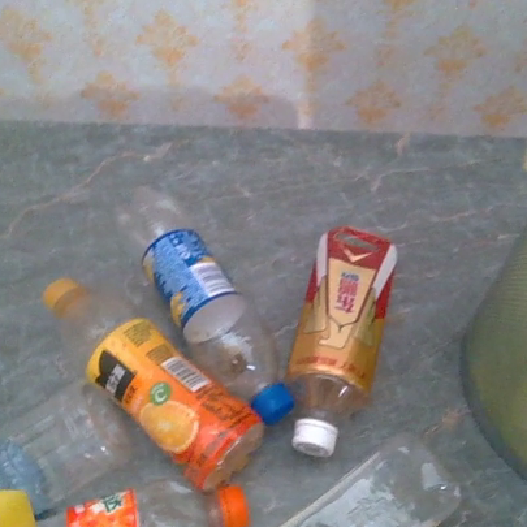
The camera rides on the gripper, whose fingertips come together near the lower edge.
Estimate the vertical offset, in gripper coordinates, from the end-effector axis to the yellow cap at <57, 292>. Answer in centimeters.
8.9 centimeters down
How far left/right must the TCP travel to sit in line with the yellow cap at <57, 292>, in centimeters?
17.9 centimeters to the left
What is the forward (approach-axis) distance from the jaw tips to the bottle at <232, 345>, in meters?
0.265 meters
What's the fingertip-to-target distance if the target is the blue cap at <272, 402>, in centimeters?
27.4 centimeters
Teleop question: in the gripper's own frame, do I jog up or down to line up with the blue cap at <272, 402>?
down
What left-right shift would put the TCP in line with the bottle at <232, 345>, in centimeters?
3.8 centimeters to the left
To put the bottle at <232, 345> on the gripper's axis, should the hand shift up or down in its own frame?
down
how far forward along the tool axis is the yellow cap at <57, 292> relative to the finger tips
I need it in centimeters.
30.0 centimeters
